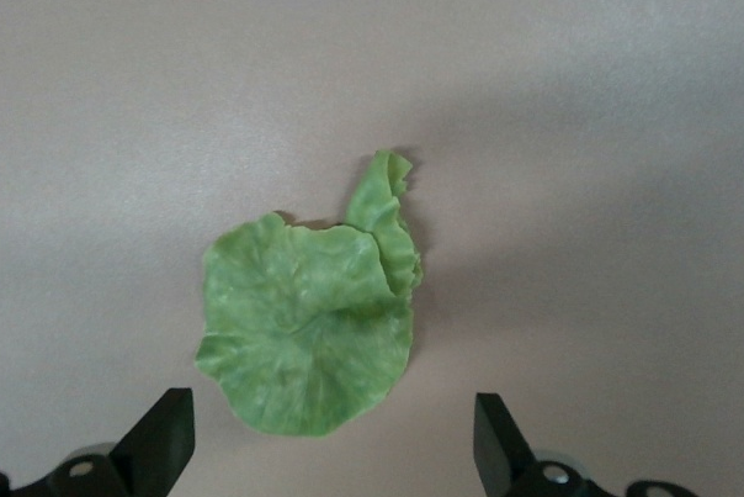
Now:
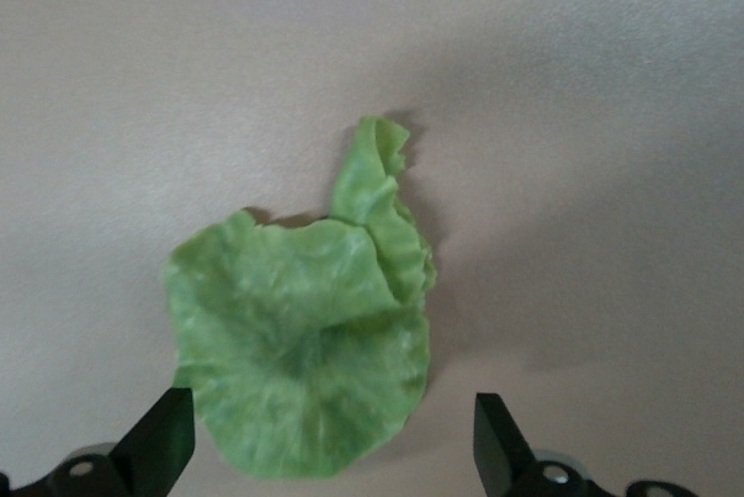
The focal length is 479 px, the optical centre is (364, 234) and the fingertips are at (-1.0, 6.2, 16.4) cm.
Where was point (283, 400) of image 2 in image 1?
[292, 367]
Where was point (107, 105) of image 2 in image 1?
[170, 119]
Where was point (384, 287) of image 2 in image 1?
[384, 281]
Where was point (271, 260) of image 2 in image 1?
[295, 254]
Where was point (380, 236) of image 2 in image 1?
[383, 241]
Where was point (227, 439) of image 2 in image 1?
[240, 399]
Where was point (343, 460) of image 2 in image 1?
[334, 422]
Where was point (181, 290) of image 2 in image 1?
[219, 272]
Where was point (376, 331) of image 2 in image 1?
[372, 316]
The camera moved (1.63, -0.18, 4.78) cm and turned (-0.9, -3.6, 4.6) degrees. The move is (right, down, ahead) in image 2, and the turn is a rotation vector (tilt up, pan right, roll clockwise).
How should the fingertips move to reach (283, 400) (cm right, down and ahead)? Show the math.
Same point in image 1: (292, 367)
Lens distortion: small
Corrected for the turn = (292, 367) rotated by (0.9, 3.6, -4.6) degrees = (333, 362)
Shift in x = 333 − 283 = 50 px
Pixels from centre = 333 − 364 = -31 px
Depth = (focal length × move right − pixels from centre × move ahead) ÷ shift = (479 × 1.63 − (-31) × 4.78) ÷ 50 = (780.77 − (-148.18)) ÷ 50 = 928.95 ÷ 50 = 18.6 cm
Right of the camera = (x − centre x) × depth ÷ focal length = (283 − 364) × 18.6 ÷ 479 = -3.1 cm
Down from the camera = (y − centre y) × depth ÷ focal length = (400 − 234) × 18.6 ÷ 479 = 6.4 cm
Offset = (right, down, depth) − fingertips = (-3.1, 6.4, 18.6) − (-1.0, 6.2, 16.4) = (-2.1, 0.2, 2.2) cm
Between the fingers? no
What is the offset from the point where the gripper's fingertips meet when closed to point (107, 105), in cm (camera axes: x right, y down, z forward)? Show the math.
Same point in image 1: (170, 119)
Lens distortion: small
Corrected for the turn = (170, 119) rotated by (0.9, 3.6, -4.6) degrees = (195, 128)
Shift in x = 195 − 107 = 88 px
Pixels from centre = 195 − 364 = -169 px
Depth = (focal length × move right − pixels from centre × move ahead) ÷ shift = (479 × 1.63 − (-169) × 4.78) ÷ 88 = (780.77 − (-807.82)) ÷ 88 = 1588.59 ÷ 88 = 18.1 cm
Right of the camera = (x − centre x) × depth ÷ focal length = (107 − 364) × 18.1 ÷ 479 = -9.7 cm
Down from the camera = (y − centre y) × depth ÷ focal length = (105 − 234) × 18.1 ÷ 479 = -4.9 cm
Offset = (right, down, depth) − fingertips = (-9.7, -4.9, 18.1) − (-1.0, 6.2, 16.4) = (-8.7, -11.1, 1.7) cm
Between the fingers? no
